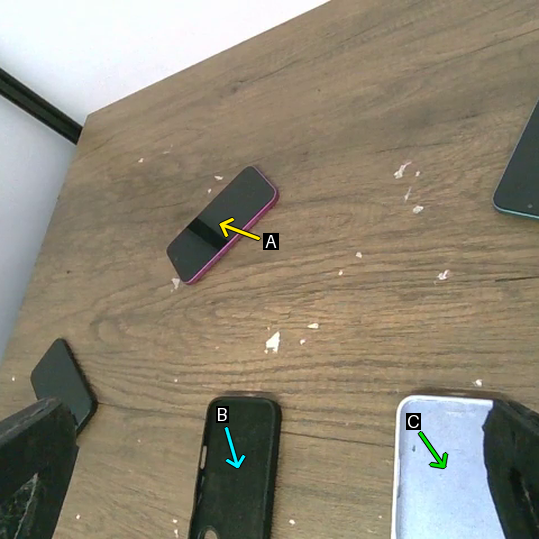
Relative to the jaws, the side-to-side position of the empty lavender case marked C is 0.11 metres right.
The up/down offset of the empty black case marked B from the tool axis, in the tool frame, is 0.24 metres down.
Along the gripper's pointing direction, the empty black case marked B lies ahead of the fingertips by 0.20 metres.
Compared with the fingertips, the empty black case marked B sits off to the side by 0.03 metres left.
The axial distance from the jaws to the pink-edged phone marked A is 0.40 metres.
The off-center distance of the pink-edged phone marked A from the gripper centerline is 0.06 metres left.
